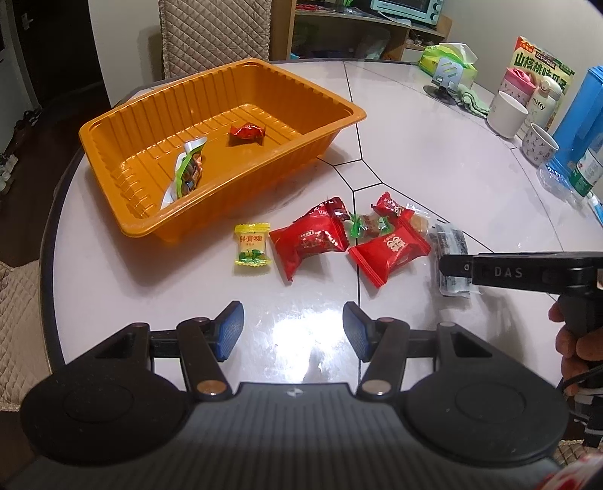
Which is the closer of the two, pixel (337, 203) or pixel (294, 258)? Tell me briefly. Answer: Pixel (294, 258), it seems.
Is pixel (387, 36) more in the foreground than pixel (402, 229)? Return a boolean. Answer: false
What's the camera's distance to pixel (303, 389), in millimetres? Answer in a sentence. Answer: It's about 60 millimeters away.
